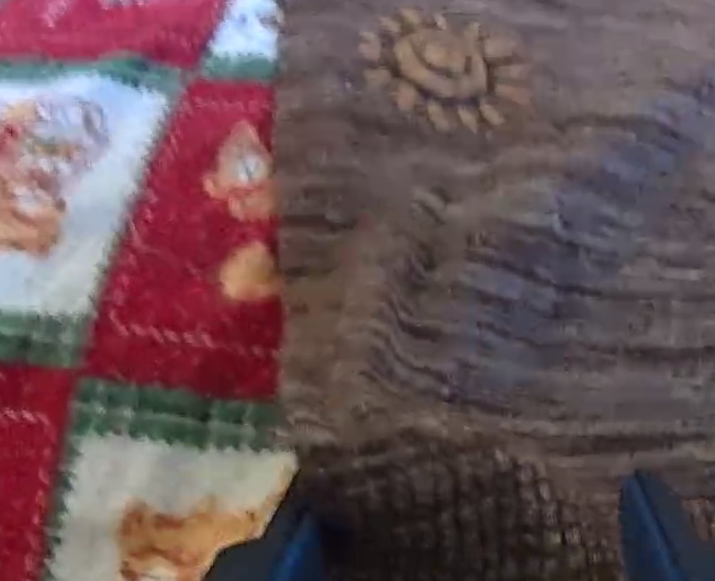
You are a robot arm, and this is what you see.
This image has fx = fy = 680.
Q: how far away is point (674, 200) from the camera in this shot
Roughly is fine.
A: 0.18 meters
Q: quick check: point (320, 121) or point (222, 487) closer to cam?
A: point (222, 487)
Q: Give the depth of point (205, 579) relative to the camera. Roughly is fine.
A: 0.09 meters
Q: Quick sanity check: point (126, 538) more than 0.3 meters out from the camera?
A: no
